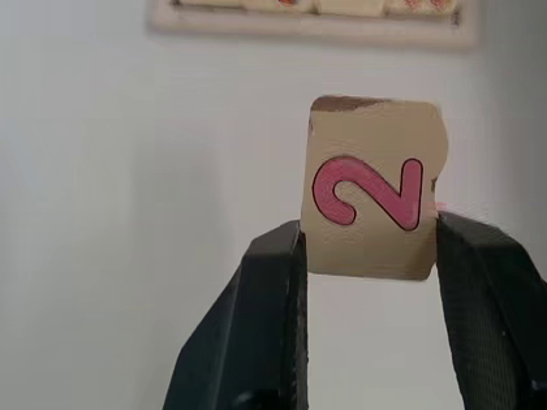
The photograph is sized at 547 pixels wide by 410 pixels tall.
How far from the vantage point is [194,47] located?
0.199m

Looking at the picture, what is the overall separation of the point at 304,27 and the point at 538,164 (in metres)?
0.102

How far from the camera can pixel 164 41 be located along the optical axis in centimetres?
20.1

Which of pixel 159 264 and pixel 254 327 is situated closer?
pixel 254 327

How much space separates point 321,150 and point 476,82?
11.8 centimetres

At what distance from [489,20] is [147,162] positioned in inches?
5.60

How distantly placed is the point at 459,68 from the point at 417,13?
0.027 metres

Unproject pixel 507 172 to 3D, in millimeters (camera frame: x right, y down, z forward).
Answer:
(85, -12, 179)

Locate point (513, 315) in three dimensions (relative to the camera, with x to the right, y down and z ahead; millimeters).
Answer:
(31, 14, 64)

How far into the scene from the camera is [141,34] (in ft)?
0.664

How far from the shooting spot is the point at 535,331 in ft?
0.204

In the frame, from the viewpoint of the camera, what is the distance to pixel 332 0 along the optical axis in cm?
19.5

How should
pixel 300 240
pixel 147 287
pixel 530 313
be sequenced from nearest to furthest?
pixel 530 313 < pixel 300 240 < pixel 147 287

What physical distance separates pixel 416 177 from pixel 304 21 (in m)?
0.122

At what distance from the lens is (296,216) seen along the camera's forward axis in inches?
7.13

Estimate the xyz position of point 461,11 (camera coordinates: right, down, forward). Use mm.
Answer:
(74, -76, 192)

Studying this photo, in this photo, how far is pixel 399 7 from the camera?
0.632 ft

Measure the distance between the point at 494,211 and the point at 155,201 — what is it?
12.1cm

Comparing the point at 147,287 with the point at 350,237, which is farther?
the point at 147,287

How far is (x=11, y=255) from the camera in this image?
0.623 feet

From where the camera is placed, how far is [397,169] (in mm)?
95

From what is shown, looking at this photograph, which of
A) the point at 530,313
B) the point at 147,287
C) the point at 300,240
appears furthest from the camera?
the point at 147,287

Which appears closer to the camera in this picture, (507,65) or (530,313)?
(530,313)
